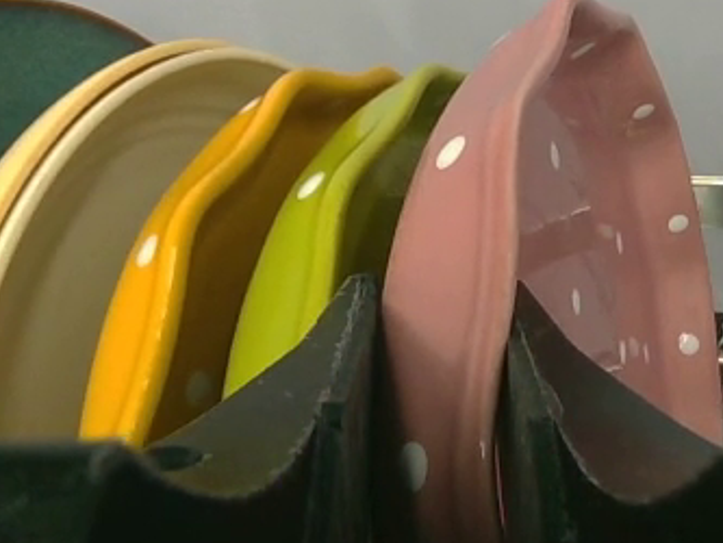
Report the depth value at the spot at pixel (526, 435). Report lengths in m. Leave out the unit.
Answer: 0.090
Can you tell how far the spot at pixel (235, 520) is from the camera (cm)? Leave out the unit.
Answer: 5.2
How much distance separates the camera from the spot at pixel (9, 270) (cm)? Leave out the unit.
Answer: 17.1
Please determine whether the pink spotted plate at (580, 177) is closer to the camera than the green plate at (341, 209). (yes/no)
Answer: no
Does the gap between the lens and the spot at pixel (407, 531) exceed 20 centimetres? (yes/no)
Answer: no
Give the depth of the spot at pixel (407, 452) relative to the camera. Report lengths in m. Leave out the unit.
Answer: 0.117
